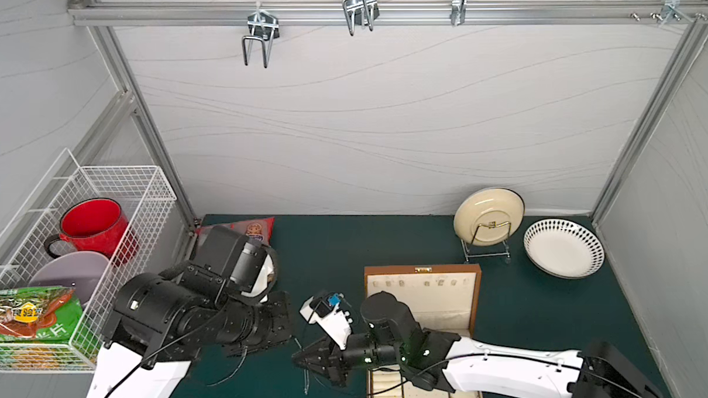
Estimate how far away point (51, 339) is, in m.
0.567
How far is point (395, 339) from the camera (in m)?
0.629
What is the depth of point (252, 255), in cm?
46.7
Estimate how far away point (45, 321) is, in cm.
54.2
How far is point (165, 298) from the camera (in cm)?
38.8
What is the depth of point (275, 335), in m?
0.539
